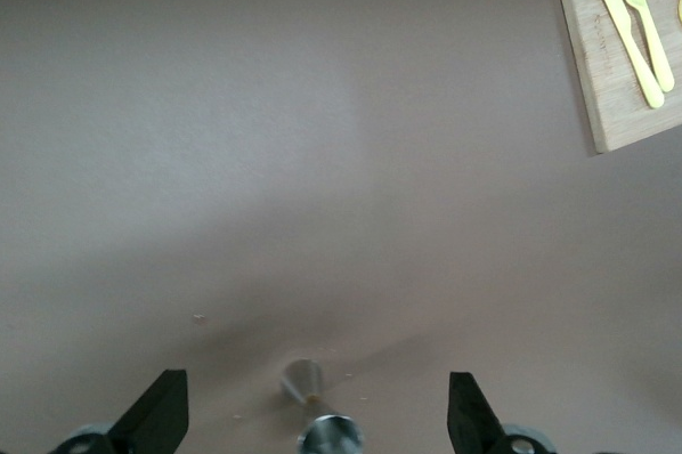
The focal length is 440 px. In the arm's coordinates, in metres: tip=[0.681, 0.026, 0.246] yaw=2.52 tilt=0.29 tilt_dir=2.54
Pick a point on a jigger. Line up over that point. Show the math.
Jigger: at (330, 439)
Going straight down, the gripper lands at: (258, 258)
Gap right in the image: about 0.039 m
Gap up in the image: about -0.122 m
Image right, in the arm's axes = (cos(yaw), sin(yaw)) = (cos(2.52), sin(2.52)) = (-0.813, 0.582)
Image up, in the arm's axes = (-sin(yaw), cos(yaw)) = (-0.582, -0.813)
Move = gap right * image right + gap up * image up = 0.039 * (-0.813, 0.582) + (-0.122) * (-0.582, -0.813) = (0.039, 0.122) m
New position = tip + move = (0.681, 0.026) + (0.039, 0.122) = (0.720, 0.148) m
Length of the move = sqrt(0.039^2 + 0.122^2) = 0.128 m
Lined up to begin with (within 0.02 m)? 0.128 >= 0.02, so no
